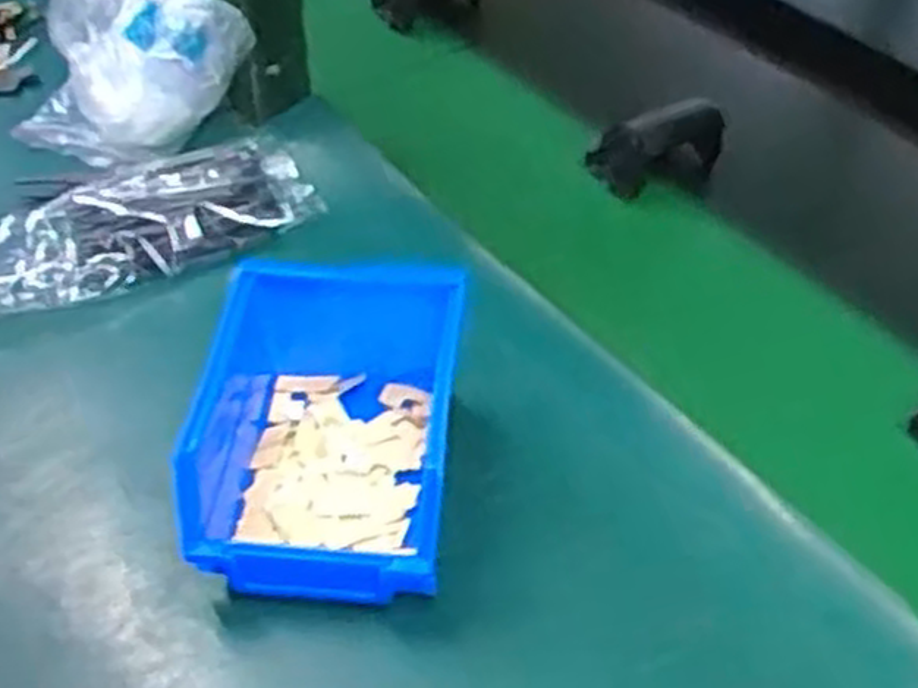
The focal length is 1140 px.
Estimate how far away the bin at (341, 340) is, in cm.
51.3
